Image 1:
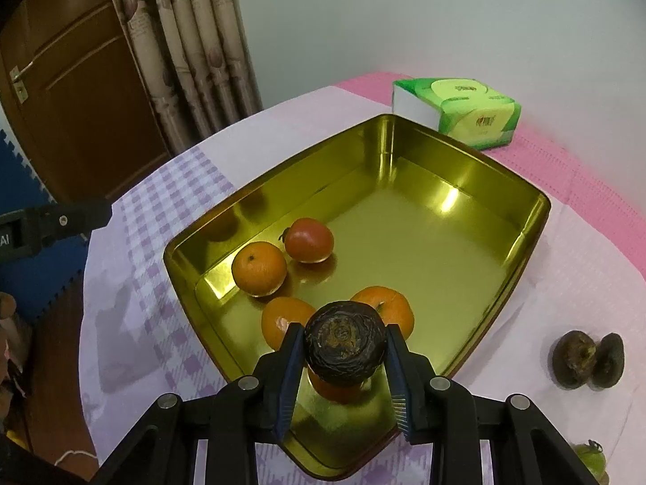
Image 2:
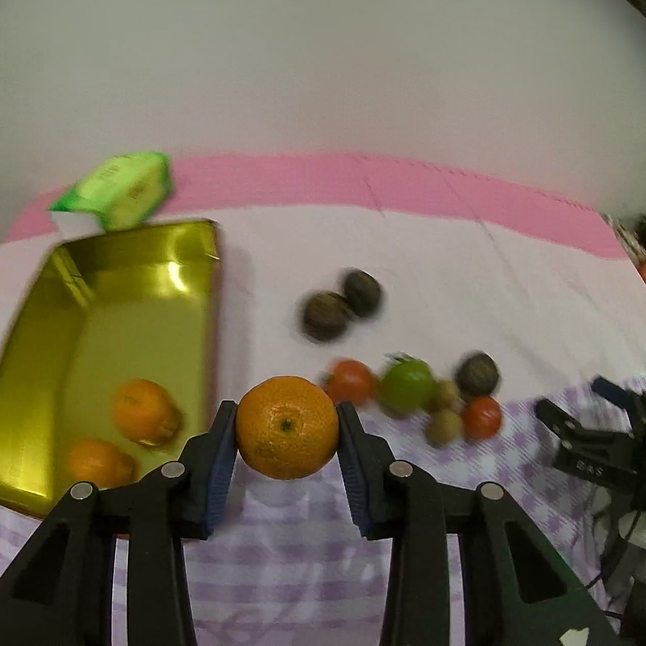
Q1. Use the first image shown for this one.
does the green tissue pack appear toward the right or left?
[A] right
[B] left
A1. [A] right

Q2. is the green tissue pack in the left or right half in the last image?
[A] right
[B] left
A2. [B] left

